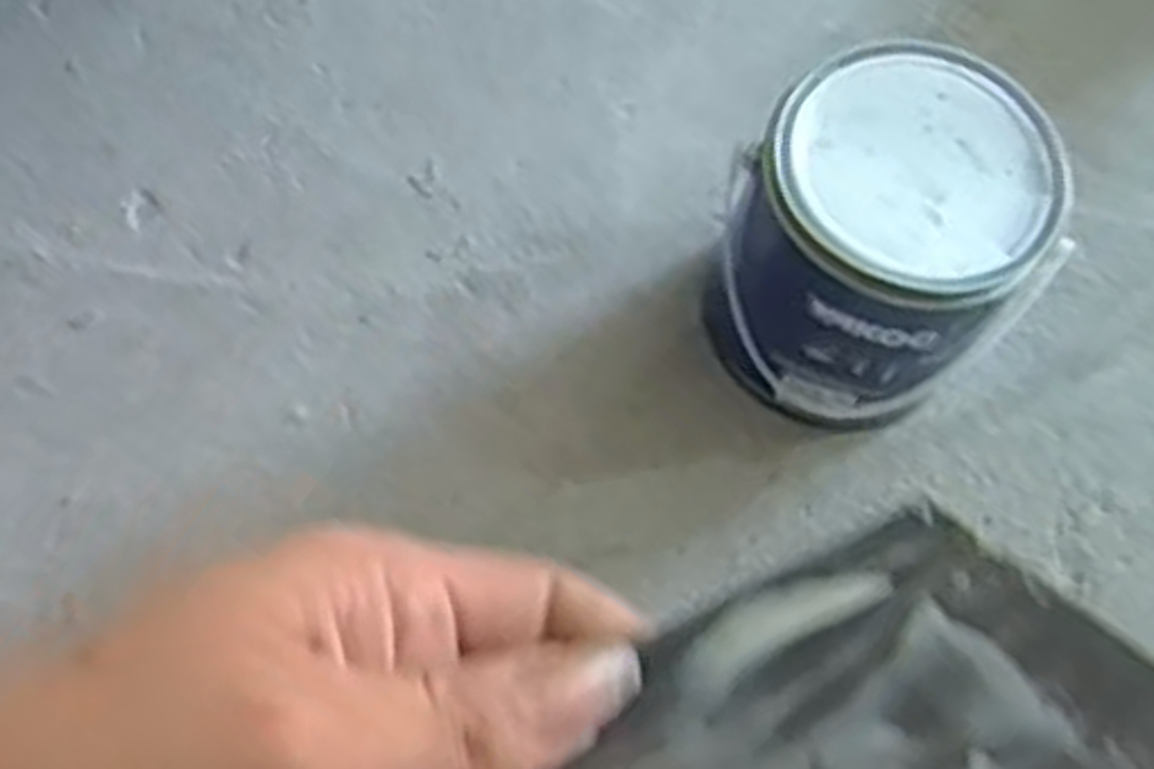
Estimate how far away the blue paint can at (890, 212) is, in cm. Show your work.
Endpoints: (878, 42), (878, 427)
True size: about 20.7 cm
Size in pixels = 427 - 42 = 385 px
Focal length: about 1450 px
Distance from the camera = focal length * true size / size in pixels = 1450 * 20.7 / 385 = 78.0 cm
